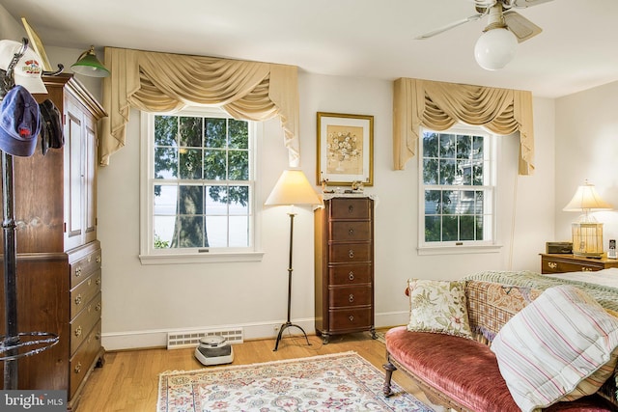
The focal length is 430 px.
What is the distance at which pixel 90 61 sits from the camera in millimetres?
3086

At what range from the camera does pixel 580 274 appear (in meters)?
3.29

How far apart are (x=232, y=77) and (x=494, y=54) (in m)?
2.40

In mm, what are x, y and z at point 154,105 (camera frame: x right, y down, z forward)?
(-1319, -855, 3650)

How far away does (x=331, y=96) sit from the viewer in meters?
4.32

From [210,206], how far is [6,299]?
206cm

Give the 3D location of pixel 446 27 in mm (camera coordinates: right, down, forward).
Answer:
(756, -982, 2357)

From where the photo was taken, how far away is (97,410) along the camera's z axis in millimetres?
2617

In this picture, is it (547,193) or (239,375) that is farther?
(547,193)

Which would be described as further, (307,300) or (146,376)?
(307,300)

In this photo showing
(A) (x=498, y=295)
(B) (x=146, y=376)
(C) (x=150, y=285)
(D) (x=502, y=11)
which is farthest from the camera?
(C) (x=150, y=285)

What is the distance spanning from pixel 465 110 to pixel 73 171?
3.76 meters

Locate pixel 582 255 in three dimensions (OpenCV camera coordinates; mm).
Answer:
(2775, 499, 4348)

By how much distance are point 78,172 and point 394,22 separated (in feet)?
7.96

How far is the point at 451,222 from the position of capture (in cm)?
484

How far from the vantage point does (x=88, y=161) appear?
3133mm

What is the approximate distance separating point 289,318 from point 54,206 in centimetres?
224

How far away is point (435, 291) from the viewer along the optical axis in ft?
9.18

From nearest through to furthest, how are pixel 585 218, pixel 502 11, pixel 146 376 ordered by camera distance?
pixel 502 11, pixel 146 376, pixel 585 218

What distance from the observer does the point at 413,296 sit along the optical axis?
112 inches

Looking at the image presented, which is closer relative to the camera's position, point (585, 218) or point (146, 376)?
point (146, 376)

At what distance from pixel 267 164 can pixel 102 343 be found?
6.99ft

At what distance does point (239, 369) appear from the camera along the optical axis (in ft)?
10.7
